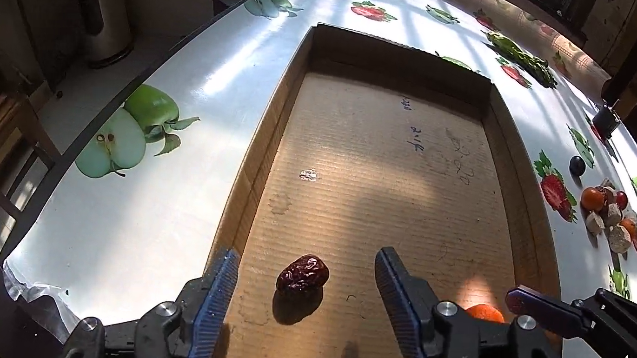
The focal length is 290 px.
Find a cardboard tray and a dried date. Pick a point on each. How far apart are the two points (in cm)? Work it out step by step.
Cardboard tray: at (410, 142), depth: about 21.9 cm
Dried date: at (307, 274), depth: about 13.5 cm
Offset in the image plane: about 11.3 cm
Depth offset = 21.9 - 13.5 = 8.4 cm
Total distance = sqrt(offset in the image plane^2 + depth offset^2) = sqrt(11.3^2 + 8.4^2) = 14.1 cm
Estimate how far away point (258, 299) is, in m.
0.14
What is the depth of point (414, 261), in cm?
16.0
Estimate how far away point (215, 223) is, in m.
0.16
